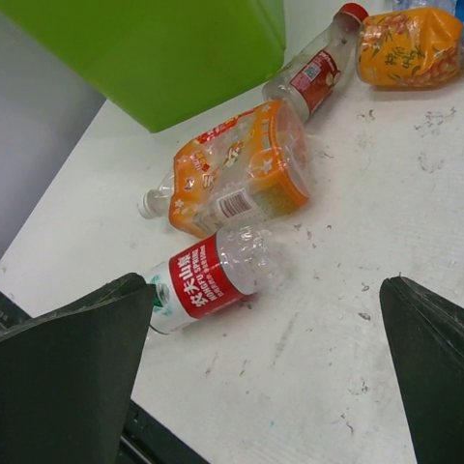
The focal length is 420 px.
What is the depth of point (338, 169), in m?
0.41
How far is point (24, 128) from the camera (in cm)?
68.5
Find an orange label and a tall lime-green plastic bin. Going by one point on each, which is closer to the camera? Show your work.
Orange label: at (408, 50), depth ≈ 37.5 cm
Tall lime-green plastic bin: at (172, 55), depth ≈ 49.2 cm
Depths: 37.5 < 49.2
Answer: orange label
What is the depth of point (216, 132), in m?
0.45
